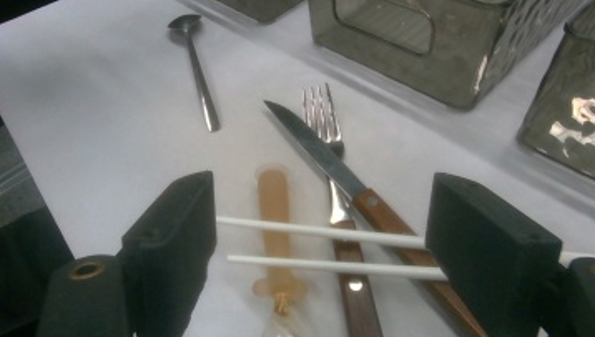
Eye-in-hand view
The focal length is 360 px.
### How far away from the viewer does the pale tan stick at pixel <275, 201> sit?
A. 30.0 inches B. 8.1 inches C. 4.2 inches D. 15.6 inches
B

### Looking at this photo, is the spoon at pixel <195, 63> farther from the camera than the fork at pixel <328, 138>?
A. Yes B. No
A

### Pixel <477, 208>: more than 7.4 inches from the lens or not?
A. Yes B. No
B

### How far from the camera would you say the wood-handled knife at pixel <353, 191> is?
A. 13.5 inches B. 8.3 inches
B

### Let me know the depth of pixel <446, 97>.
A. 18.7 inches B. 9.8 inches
B

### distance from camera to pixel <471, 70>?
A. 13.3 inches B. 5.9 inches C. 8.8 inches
C

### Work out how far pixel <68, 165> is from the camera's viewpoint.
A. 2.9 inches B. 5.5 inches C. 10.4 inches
C

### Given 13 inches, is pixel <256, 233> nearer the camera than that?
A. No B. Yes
B

